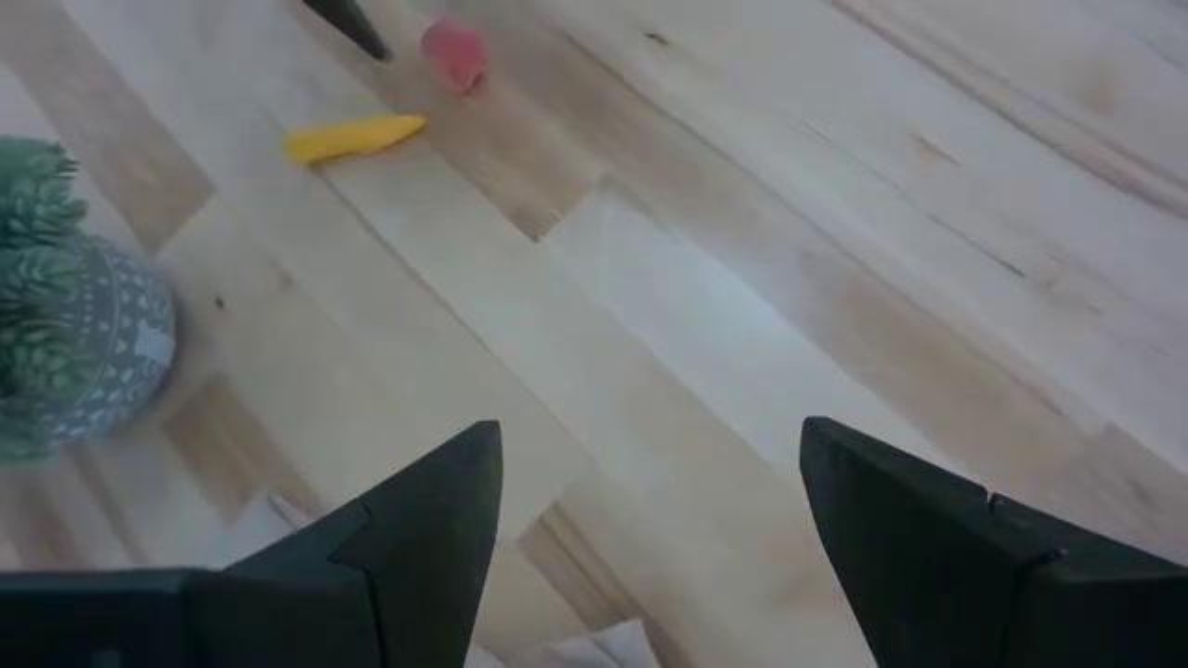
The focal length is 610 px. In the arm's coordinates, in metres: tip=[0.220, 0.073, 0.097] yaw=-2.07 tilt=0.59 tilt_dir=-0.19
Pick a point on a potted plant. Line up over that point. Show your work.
Potted plant: pixel (67, 305)
Where the gripper would land: (690, 450)
Gap right in the image ≈ -0.214 m
Gap up in the image ≈ 0.051 m
Image right, in the arm's axes = (cos(yaw), sin(yaw)) = (cos(-2.07), sin(-2.07)) = (-0.479, -0.878)
Image up, in the arm's axes = (-sin(yaw), cos(yaw)) = (0.878, -0.479)
Move = gap right × image right + gap up × image up = -0.214 × (-0.479, -0.878) + 0.051 × (0.878, -0.479) = (0.147, 0.163) m
New position = tip + move = (0.220, 0.073) + (0.147, 0.163) = (0.367, 0.236) m
Distance to move = √(0.147² + 0.163²) = 0.219 m
Lined up already (within 0.02 m)? 0.219 ≥ 0.02, so no
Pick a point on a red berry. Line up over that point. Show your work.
Red berry: pixel (455, 52)
Where the gripper would land: (690, 450)
Gap right in the image ≈ -0.093 m
Gap up in the image ≈ 0.169 m
Image right, in the arm's axes = (cos(yaw), sin(yaw)) = (cos(-2.07), sin(-2.07)) = (-0.479, -0.878)
Image up, in the arm's axes = (-sin(yaw), cos(yaw)) = (0.878, -0.479)
Move = gap right × image right + gap up × image up = -0.093 × (-0.479, -0.878) + 0.169 × (0.878, -0.479) = (0.193, 0.001) m
New position = tip + move = (0.220, 0.073) + (0.193, 0.001) = (0.413, 0.074) m
Distance to move = √(0.193² + 0.001²) = 0.193 m
Lined up already (within 0.02 m)? 0.193 ≥ 0.02, so no
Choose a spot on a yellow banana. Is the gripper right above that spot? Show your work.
Yellow banana: pixel (353, 136)
Where the gripper would land: (690, 450)
Gap right in the image ≈ -0.146 m
Gap up in the image ≈ 0.141 m
Image right, in the arm's axes = (cos(yaw), sin(yaw)) = (cos(-2.07), sin(-2.07)) = (-0.479, -0.878)
Image up, in the arm's axes = (-sin(yaw), cos(yaw)) = (0.878, -0.479)
Move = gap right × image right + gap up × image up = -0.146 × (-0.479, -0.878) + 0.141 × (0.878, -0.479) = (0.194, 0.061) m
New position = tip + move = (0.220, 0.073) + (0.194, 0.061) = (0.414, 0.134) m
Distance to move = √(0.194² + 0.061²) = 0.203 m
Lined up (within 0.02 m)? 0.203 ≥ 0.02, so no
